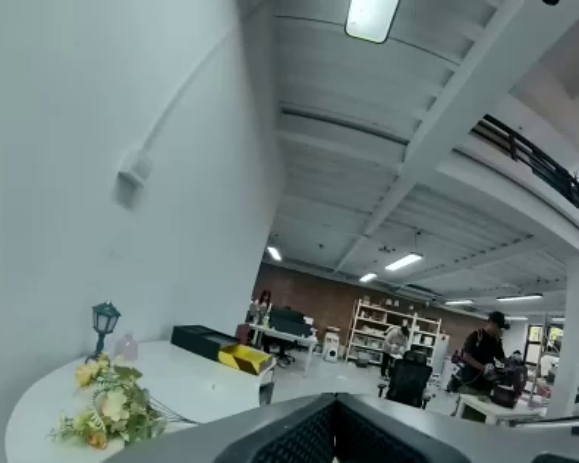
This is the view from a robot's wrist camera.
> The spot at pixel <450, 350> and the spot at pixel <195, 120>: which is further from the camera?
spot at pixel <450, 350>
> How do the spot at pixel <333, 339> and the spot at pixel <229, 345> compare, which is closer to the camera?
spot at pixel <229, 345>
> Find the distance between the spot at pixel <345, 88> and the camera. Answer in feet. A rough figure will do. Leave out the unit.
5
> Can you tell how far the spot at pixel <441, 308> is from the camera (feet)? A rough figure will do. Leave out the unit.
15
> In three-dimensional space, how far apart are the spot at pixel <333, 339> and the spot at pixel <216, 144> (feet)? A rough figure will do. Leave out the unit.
17
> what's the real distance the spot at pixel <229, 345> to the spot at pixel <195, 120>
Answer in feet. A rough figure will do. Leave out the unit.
3
